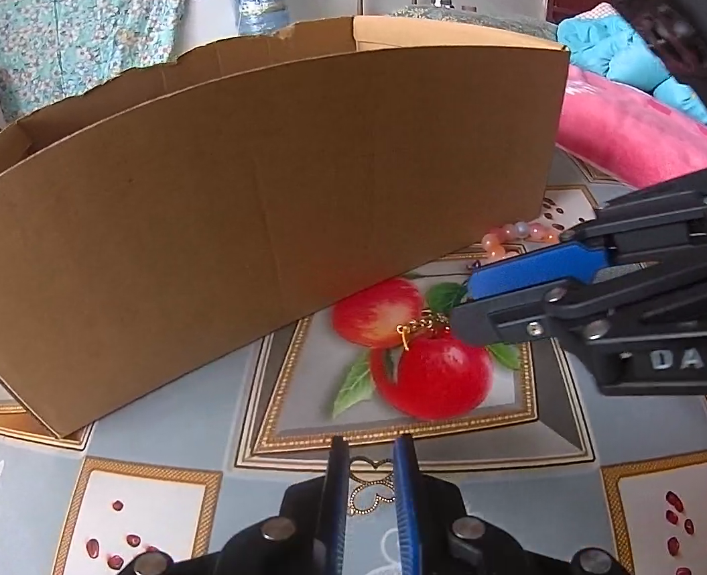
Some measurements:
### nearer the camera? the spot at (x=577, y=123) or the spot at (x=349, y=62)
the spot at (x=349, y=62)

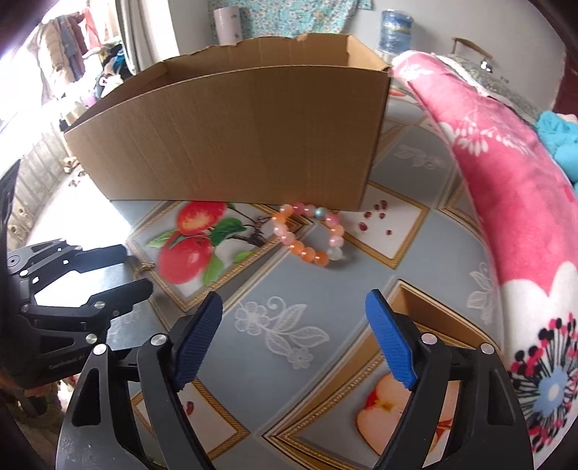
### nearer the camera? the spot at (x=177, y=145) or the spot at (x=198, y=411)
the spot at (x=198, y=411)

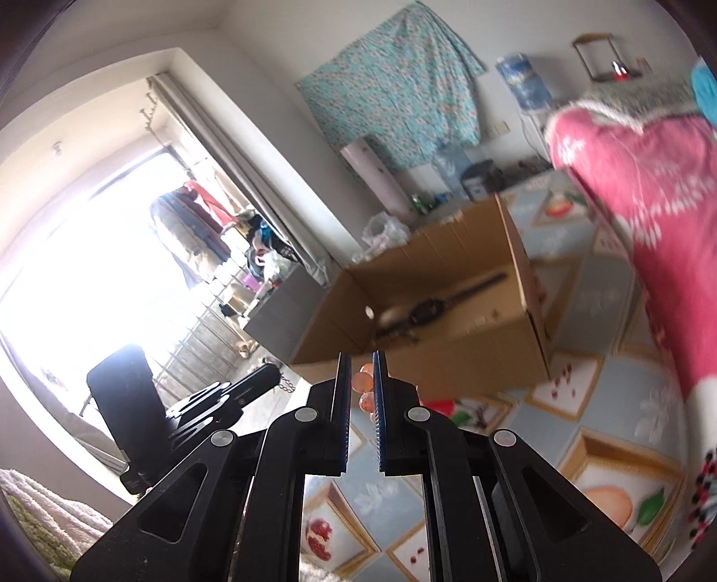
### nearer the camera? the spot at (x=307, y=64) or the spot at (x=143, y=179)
the spot at (x=307, y=64)

